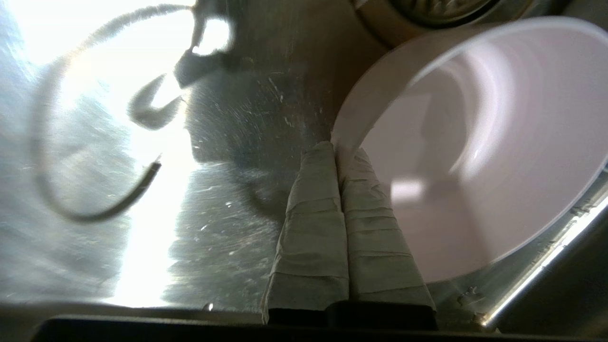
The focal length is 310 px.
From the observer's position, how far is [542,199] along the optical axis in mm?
174

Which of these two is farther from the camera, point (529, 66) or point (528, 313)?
point (528, 313)

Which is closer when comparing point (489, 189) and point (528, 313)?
point (489, 189)

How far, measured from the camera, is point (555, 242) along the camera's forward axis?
0.862 ft

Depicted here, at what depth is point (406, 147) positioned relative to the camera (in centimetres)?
19.5

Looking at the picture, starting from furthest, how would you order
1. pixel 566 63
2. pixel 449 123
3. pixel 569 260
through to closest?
1. pixel 569 260
2. pixel 449 123
3. pixel 566 63

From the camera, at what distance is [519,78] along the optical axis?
159 mm

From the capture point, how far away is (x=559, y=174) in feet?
0.550

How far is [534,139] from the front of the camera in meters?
0.173

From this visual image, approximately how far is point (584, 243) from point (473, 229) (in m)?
0.139

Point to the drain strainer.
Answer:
(442, 4)

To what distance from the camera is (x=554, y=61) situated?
13.8 cm

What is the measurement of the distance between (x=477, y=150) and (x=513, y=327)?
0.212 meters

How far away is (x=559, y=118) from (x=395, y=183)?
0.093m

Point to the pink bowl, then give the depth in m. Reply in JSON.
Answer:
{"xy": [475, 157], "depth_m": 0.196}

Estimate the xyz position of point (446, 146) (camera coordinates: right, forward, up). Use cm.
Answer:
(9.1, 19.6, 1.6)

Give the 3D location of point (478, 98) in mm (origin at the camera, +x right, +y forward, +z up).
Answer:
(101, 178, 43)

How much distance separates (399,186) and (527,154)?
0.075 m

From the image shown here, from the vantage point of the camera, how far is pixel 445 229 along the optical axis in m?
0.199
